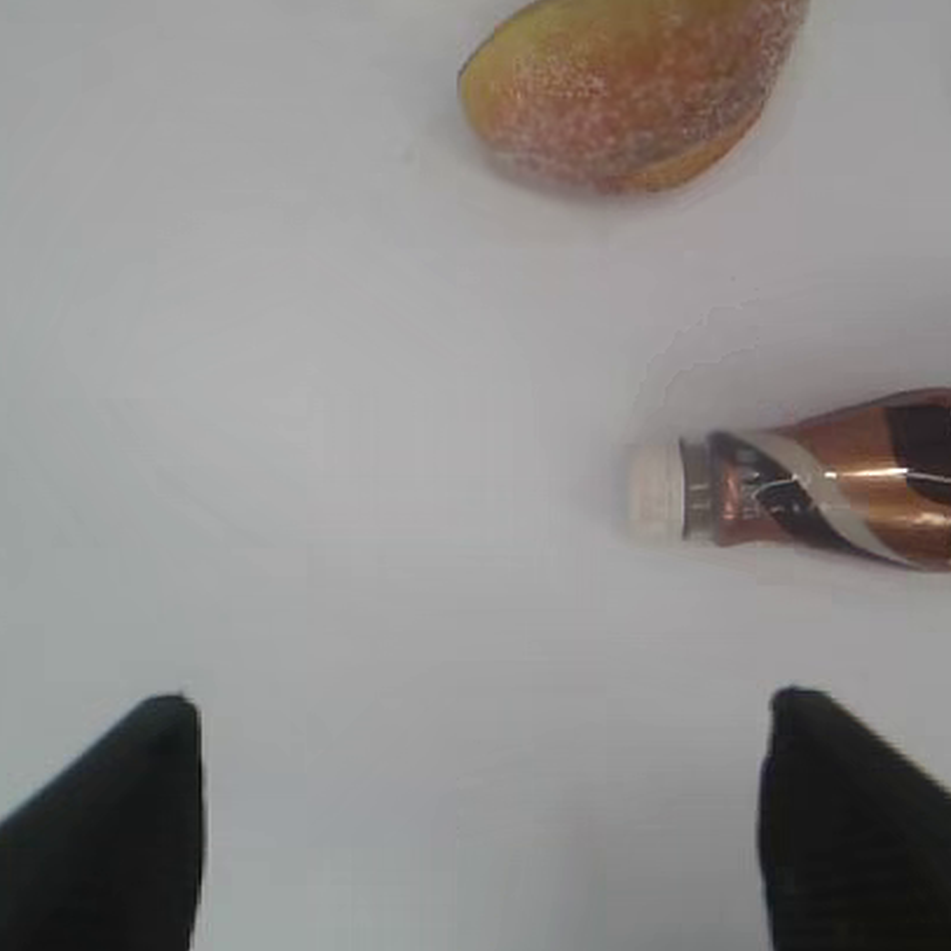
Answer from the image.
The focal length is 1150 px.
Along the horizontal axis, is the white cap at pixel 657,474 left of the end effector?
no

Could the fingertips reach the bread only by traveling more than 100 mm in a straight line?
yes

Will moving the gripper forward by 500 mm overshoot the white cap at pixel 657,474 at the fingertips?
yes

To be placed on the white cap at pixel 657,474, does the bread have to go down or up in the frame?
down

